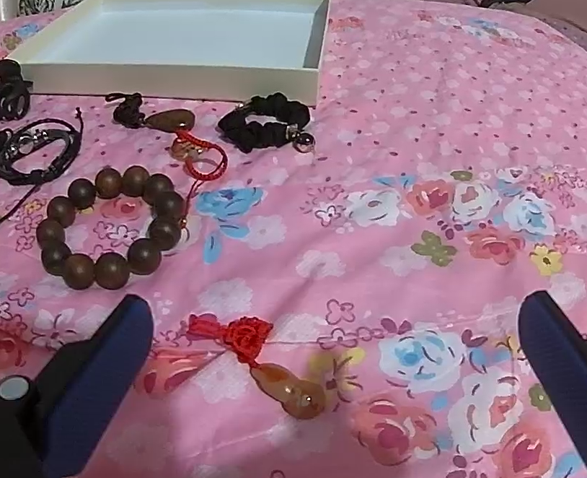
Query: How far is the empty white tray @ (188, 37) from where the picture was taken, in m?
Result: Around 0.456 metres.
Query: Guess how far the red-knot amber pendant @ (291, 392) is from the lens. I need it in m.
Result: Around 0.188 metres.
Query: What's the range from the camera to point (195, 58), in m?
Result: Around 0.416 metres.
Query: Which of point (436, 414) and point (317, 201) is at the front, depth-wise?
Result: Point (436, 414).
